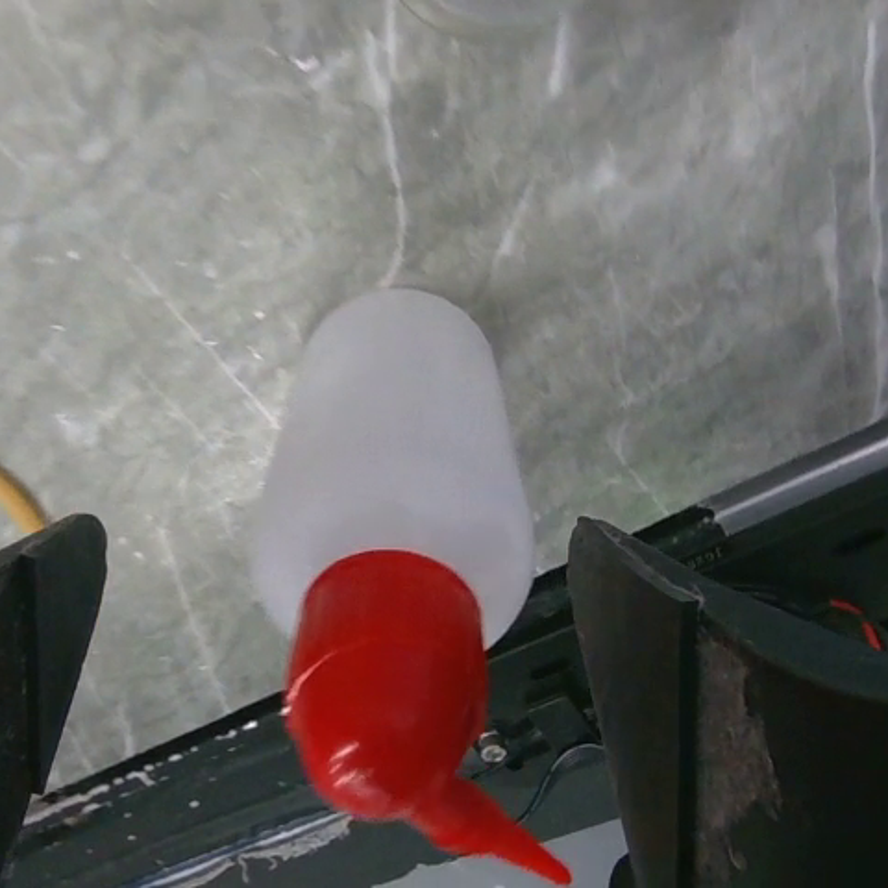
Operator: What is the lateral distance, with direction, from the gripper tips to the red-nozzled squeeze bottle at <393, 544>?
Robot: Right by 1.1cm
